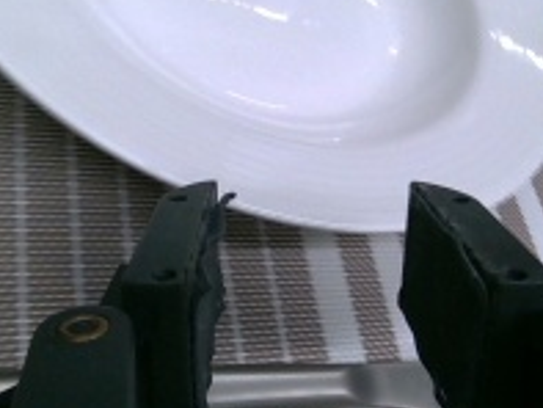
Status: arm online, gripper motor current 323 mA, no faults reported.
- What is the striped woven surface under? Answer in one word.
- Plate
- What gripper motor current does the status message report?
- 323 mA
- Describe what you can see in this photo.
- A shiny white dish with a wide rim sits on a brown and white striped woven mat. Two dark gripper fingers reach in from the bottom of the view, and part of a silvery metallic object shows at the lower edge.
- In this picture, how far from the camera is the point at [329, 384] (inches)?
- It's roughly 6.1 inches from the lens.
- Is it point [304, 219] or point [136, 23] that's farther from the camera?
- Probably point [136, 23].
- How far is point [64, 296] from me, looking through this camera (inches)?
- Somewhere near 5.5 inches.
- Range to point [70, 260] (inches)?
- 5.7 inches or so.
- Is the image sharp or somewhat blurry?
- Somewhat blurry
